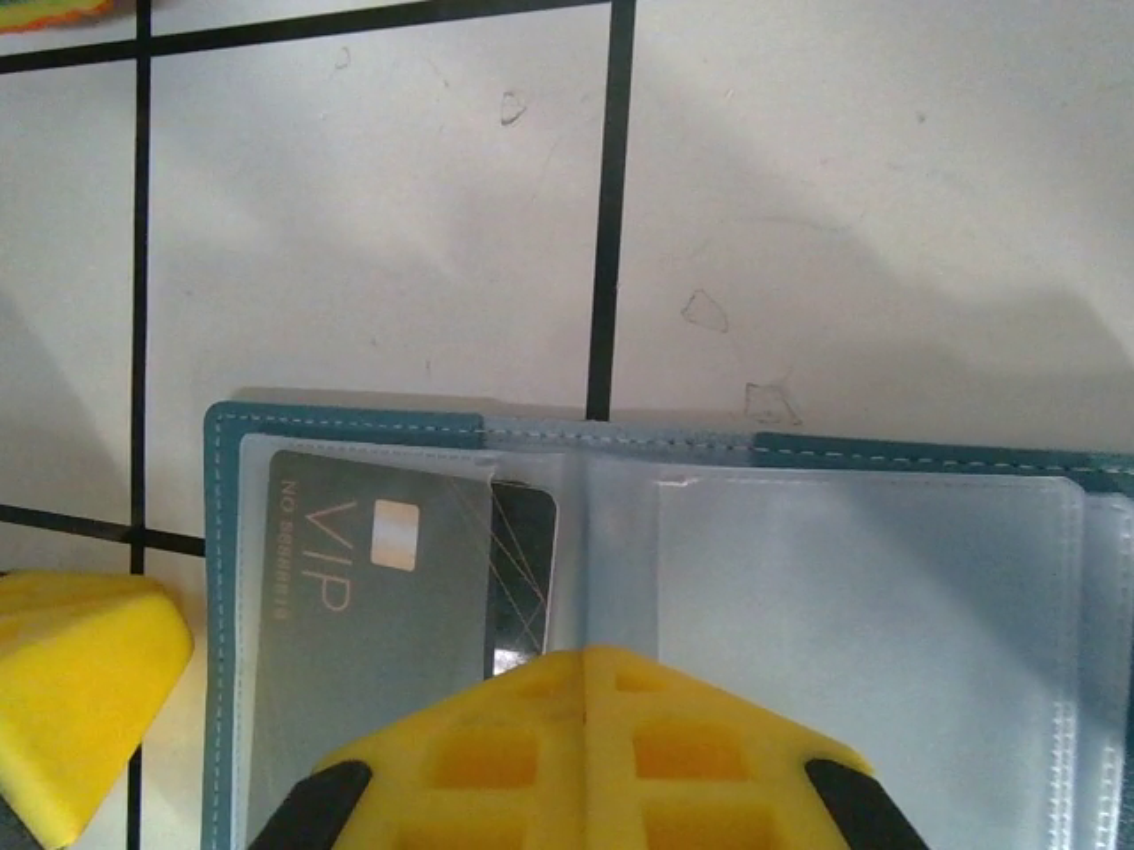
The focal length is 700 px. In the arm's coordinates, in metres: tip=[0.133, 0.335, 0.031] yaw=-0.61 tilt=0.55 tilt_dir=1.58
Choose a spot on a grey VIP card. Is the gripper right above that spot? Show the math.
Grey VIP card: pixel (357, 587)
Going straight down, the gripper lands at: (610, 659)
Offset right in the image ≈ -0.044 m
Offset up in the image ≈ 0.009 m
Image right, in the arm's axes = (cos(yaw), sin(yaw)) = (cos(-0.61), sin(-0.61)) = (0.820, -0.573)
Image up, in the arm's axes = (-sin(yaw), cos(yaw)) = (0.573, 0.820)
Move = offset right × image right + offset up × image up = -0.044 × (0.820, -0.573) + 0.009 × (0.573, 0.820) = (-0.031, 0.033) m
Goal = tip + move = (0.133, 0.335) + (-0.031, 0.033) = (0.102, 0.368) m
Distance to move = √((-0.031)² + 0.033²) = 0.045 m
Lined up (within 0.02 m)? 0.045 ≥ 0.02, so no
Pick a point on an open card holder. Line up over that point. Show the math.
Open card holder: pixel (869, 604)
Going straight down, the gripper lands at: (610, 659)
Offset right in the image ≈ 0.036 m
Offset up in the image ≈ 0.010 m
Image right, in the arm's axes = (cos(yaw), sin(yaw)) = (cos(-0.61), sin(-0.61)) = (0.820, -0.573)
Image up, in the arm's axes = (-sin(yaw), cos(yaw)) = (0.573, 0.820)
Move = offset right × image right + offset up × image up = 0.036 × (0.820, -0.573) + 0.010 × (0.573, 0.820) = (0.035, -0.012) m
Goal = tip + move = (0.133, 0.335) + (0.035, -0.012) = (0.168, 0.323) m
Distance to move = √(0.035² + (-0.012)²) = 0.037 m
Lined up to begin with (within 0.02 m)? 0.037 ≥ 0.02, so no
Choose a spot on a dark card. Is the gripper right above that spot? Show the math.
Dark card: pixel (523, 558)
Going straight down, the gripper lands at: (610, 659)
Offset right in the image ≈ -0.014 m
Offset up in the image ≈ 0.015 m
Image right, in the arm's axes = (cos(yaw), sin(yaw)) = (cos(-0.61), sin(-0.61)) = (0.820, -0.573)
Image up, in the arm's axes = (-sin(yaw), cos(yaw)) = (0.573, 0.820)
Move = offset right × image right + offset up × image up = -0.014 × (0.820, -0.573) + 0.015 × (0.573, 0.820) = (-0.003, 0.020) m
Goal = tip + move = (0.133, 0.335) + (-0.003, 0.020) = (0.130, 0.355) m
Distance to move = √((-0.003)² + 0.020²) = 0.02022 m
Lined up (within 0.02 m)? 0.02022 ≥ 0.02, so no
